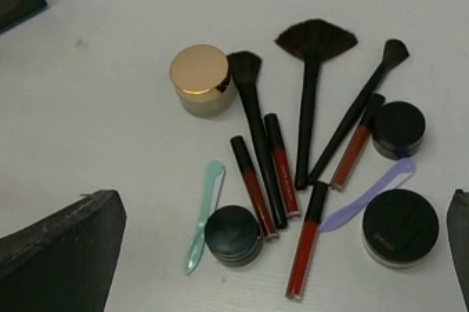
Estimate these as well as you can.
the gold-lidded jar located at (198, 69), width
Give it in m. Just the number. -> 0.05
In the actual world, the makeup located at (318, 191) is how far from the gold-lidded jar located at (198, 69)? Give it in m. Just the number. -> 0.16
From where this photo was taken, how far away is the gold-lidded jar located at (198, 69)? Give it in m. Just the number. -> 0.51
